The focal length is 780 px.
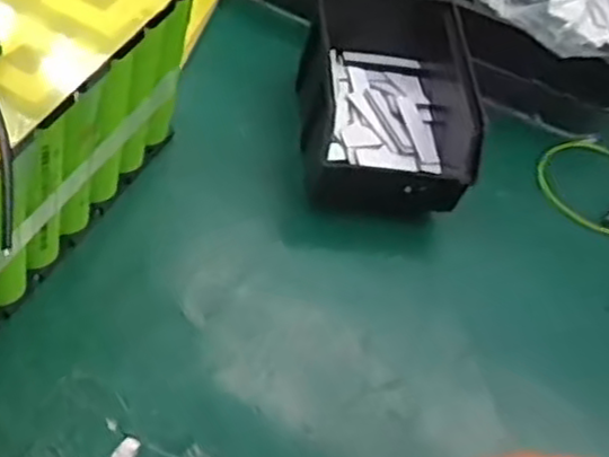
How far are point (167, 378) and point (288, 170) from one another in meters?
0.20

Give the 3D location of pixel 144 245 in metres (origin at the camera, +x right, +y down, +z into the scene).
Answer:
(-0.106, 0.011, 0.510)

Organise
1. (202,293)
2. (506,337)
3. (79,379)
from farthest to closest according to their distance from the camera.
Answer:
(506,337) → (202,293) → (79,379)

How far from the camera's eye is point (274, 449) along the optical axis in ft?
1.43

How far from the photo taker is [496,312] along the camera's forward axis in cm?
55.9

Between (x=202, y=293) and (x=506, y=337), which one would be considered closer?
(x=202, y=293)

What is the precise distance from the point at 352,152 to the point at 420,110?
0.07 m

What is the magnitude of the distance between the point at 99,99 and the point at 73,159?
0.122 ft

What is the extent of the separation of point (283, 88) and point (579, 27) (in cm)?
20.9

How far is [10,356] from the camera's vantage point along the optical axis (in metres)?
0.43

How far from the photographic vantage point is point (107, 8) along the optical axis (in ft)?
1.39

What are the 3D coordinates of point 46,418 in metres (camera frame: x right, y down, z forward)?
(-0.143, 0.107, 0.414)

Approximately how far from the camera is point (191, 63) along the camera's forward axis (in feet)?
2.04

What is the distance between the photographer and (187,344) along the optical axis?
0.46 m

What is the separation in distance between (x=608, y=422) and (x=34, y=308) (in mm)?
362

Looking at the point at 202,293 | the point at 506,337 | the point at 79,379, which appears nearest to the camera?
the point at 79,379

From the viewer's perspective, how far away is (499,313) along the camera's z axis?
560 millimetres

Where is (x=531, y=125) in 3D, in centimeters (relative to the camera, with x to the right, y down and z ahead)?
(16.7, -7.9, 67.3)

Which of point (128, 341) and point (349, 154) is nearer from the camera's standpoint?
point (128, 341)

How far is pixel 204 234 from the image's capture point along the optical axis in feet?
1.75

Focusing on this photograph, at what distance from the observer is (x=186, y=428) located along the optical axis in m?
0.43

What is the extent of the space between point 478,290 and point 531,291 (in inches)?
1.41
